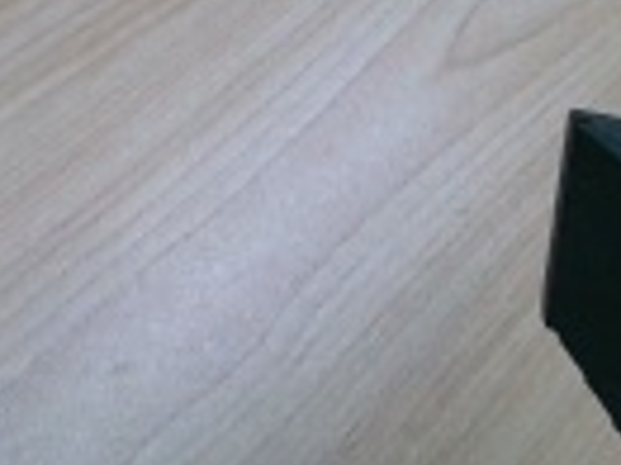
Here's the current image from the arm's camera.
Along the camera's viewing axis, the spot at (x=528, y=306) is 166 millimetres out.
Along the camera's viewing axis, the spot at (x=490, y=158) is 182 millimetres out.
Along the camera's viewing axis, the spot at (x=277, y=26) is 198 millimetres out.
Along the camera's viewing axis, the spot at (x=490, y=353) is 161 millimetres out.
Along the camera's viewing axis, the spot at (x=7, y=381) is 152 millimetres out.
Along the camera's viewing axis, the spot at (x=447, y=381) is 158 millimetres out.
